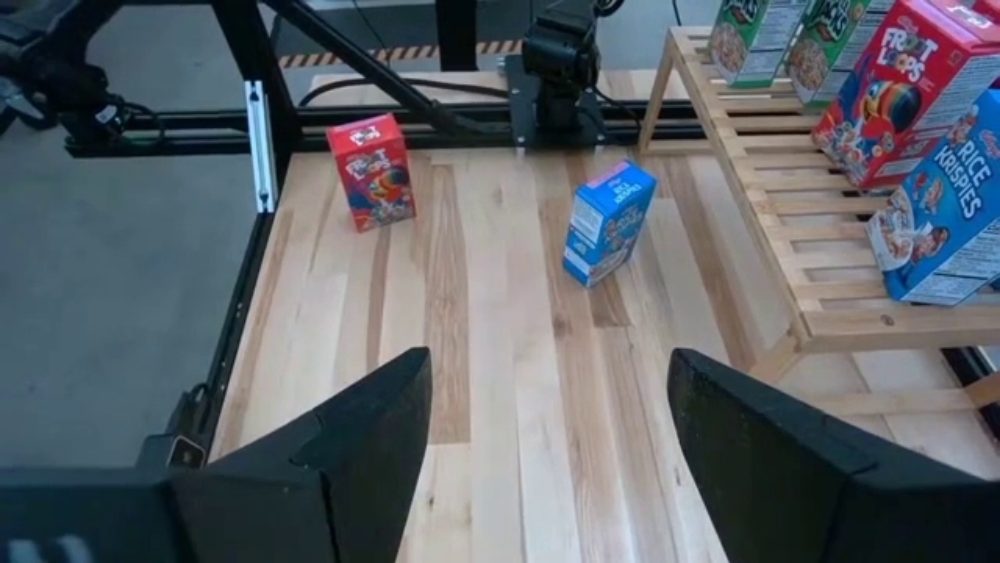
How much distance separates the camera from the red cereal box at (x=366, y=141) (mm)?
~523 mm
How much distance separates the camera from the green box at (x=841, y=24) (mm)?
~431 mm
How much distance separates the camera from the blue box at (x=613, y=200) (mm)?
~477 mm
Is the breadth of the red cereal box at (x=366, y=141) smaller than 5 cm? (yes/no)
no
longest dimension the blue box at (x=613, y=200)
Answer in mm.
~141 mm
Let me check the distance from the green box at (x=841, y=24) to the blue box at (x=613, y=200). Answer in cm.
~24.2 cm
